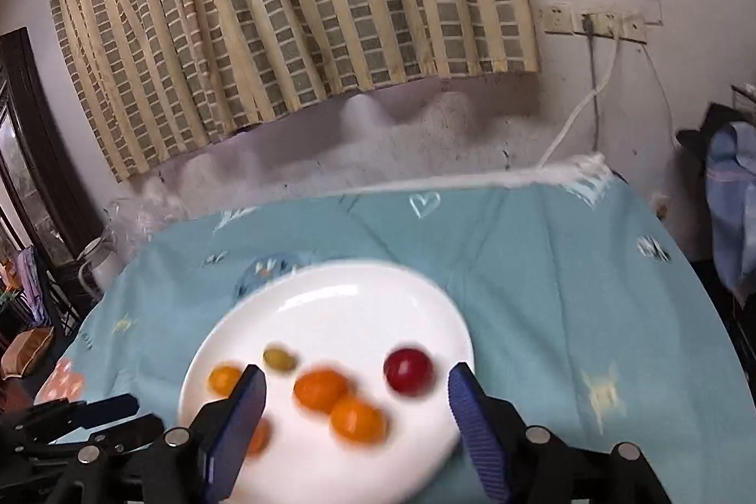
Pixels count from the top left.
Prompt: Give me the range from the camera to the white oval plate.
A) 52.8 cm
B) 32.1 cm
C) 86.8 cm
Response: B

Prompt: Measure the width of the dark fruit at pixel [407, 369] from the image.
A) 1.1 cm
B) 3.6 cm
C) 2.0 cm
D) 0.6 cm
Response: B

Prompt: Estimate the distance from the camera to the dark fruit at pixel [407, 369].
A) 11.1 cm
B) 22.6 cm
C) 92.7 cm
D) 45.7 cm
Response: B

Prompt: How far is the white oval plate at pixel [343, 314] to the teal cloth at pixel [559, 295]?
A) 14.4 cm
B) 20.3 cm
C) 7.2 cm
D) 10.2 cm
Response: B

